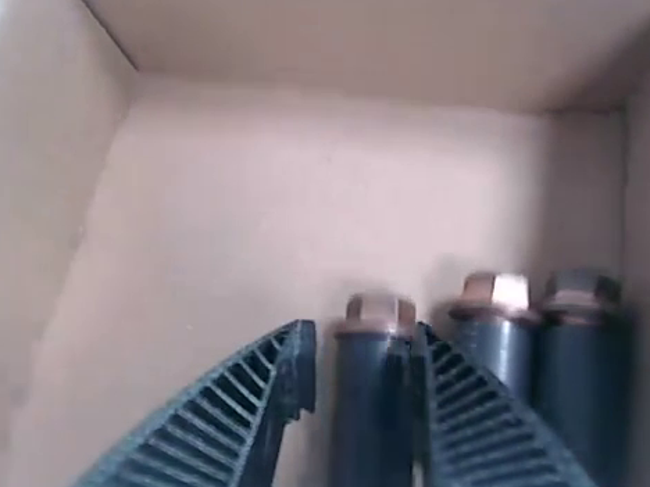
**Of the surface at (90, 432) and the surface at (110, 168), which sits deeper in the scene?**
surface at (110, 168)

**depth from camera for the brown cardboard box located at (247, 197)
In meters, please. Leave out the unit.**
0.171

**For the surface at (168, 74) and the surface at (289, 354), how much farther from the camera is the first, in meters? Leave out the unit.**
0.059

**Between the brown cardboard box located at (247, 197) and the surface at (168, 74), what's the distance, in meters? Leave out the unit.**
0.047

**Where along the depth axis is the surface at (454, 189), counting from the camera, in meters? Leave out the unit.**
0.161

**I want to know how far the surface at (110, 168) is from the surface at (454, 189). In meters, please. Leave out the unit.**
0.097

